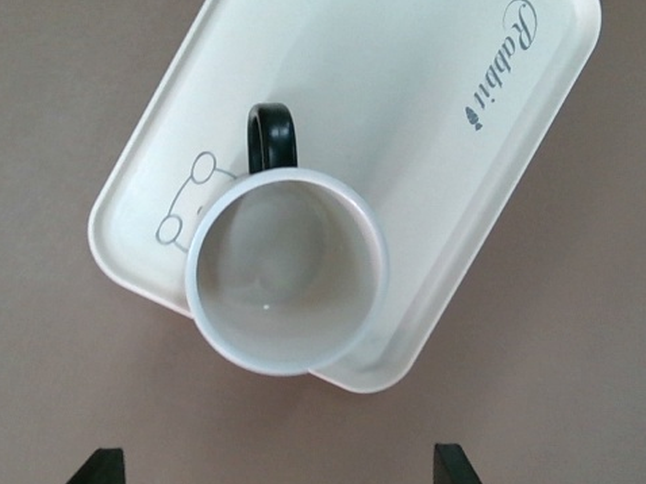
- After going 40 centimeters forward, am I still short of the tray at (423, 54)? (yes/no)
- no
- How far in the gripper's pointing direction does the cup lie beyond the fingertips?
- 16.5 centimeters
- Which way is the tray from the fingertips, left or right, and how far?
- 7.8 centimeters to the right
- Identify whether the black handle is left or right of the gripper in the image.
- left
